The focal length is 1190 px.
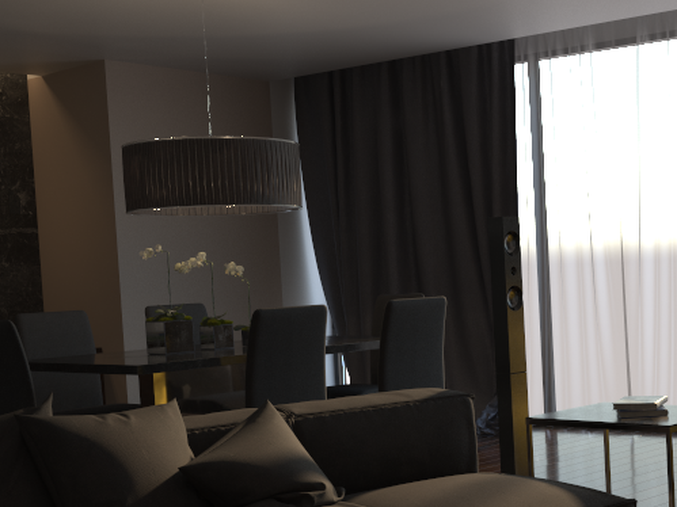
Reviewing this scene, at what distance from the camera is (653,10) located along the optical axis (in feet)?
21.7

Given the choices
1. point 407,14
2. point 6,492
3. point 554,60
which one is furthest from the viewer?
point 554,60

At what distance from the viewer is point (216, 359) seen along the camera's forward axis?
524cm

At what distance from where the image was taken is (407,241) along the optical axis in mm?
8470

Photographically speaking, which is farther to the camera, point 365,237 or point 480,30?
point 365,237

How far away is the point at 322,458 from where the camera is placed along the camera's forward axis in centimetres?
373

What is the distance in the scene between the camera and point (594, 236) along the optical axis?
24.7ft

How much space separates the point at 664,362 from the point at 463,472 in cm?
359

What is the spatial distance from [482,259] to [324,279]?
5.00 feet

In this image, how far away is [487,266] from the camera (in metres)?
7.97

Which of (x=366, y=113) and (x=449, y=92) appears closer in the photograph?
(x=449, y=92)

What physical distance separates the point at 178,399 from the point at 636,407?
8.09ft

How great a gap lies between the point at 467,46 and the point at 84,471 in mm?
5367

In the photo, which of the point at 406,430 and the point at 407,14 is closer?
the point at 406,430

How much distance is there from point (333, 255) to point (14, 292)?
84.6 inches

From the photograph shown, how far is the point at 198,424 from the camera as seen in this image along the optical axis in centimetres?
363

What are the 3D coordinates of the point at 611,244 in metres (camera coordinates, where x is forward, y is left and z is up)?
(7.47, -1.72, 0.07)

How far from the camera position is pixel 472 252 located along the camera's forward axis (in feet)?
26.5

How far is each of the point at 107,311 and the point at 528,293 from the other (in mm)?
2712

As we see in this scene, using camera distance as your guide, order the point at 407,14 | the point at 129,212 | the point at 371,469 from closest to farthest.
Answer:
the point at 371,469 < the point at 129,212 < the point at 407,14

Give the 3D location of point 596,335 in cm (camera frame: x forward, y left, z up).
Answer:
(760, -165, -53)

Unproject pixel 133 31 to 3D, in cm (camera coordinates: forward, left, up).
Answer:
(718, 111, 123)

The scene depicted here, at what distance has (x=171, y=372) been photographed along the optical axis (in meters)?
5.64
